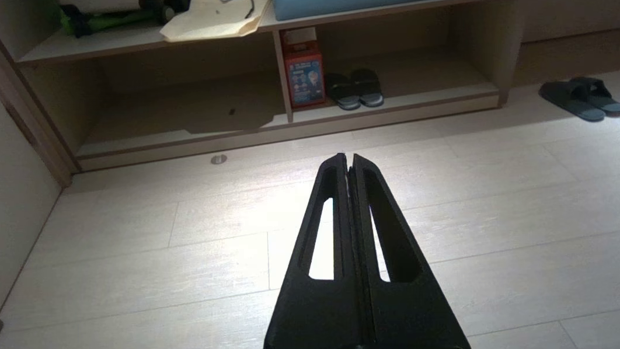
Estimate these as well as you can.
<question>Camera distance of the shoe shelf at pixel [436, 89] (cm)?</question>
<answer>146.8</answer>
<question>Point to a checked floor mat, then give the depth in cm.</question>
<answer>Checked floor mat not found.</answer>
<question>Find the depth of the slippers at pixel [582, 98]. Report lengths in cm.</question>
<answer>139.9</answer>
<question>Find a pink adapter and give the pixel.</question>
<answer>Not in frame.</answer>
